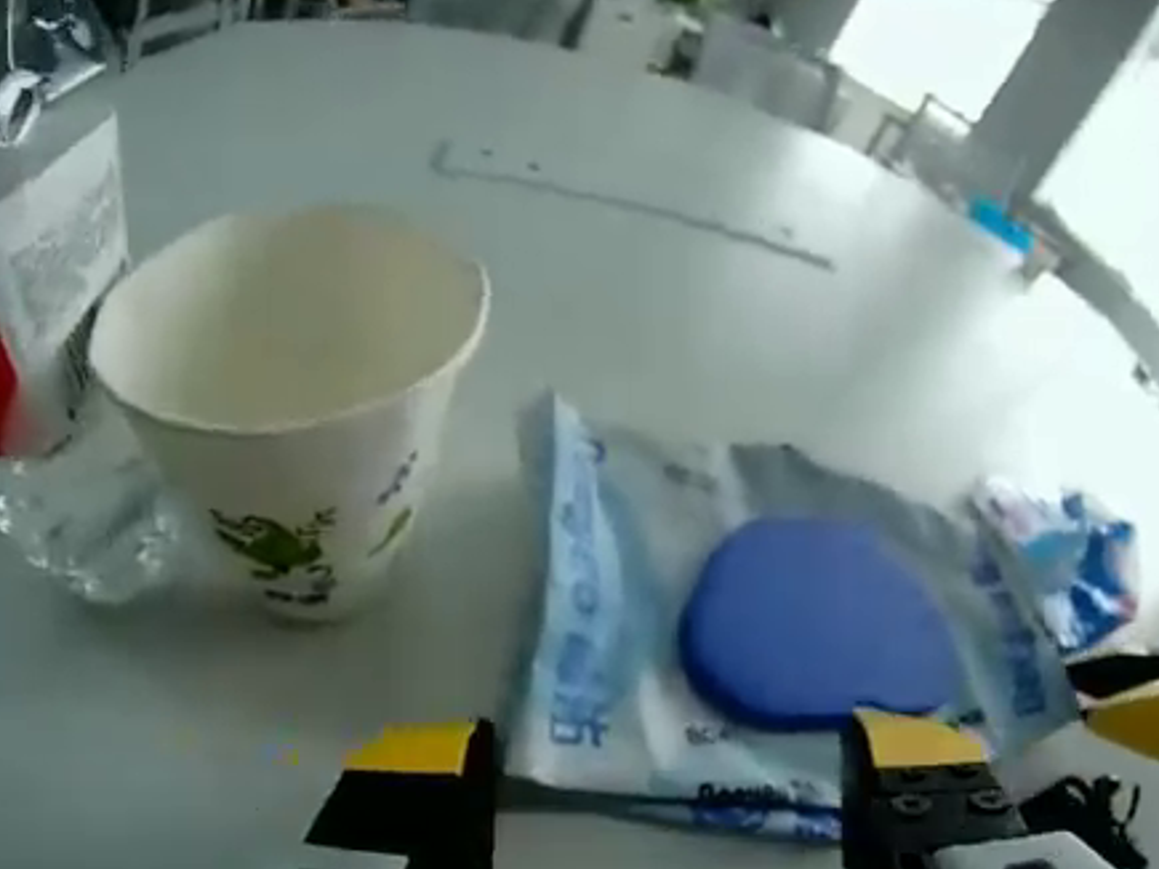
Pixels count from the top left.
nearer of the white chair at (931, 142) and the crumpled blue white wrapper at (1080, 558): crumpled blue white wrapper
